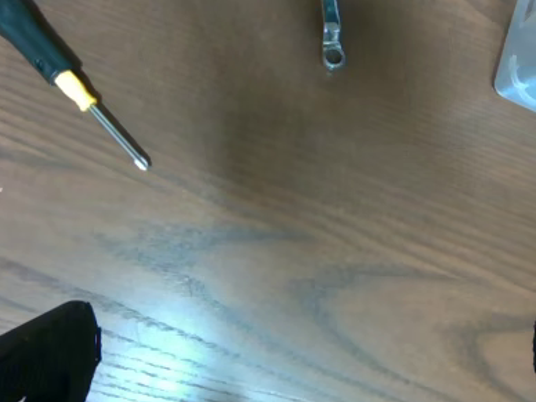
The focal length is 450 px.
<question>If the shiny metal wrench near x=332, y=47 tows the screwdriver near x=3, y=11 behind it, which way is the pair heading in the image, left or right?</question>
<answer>right</answer>
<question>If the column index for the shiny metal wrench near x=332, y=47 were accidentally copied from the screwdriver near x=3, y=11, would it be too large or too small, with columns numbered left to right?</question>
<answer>too small</answer>
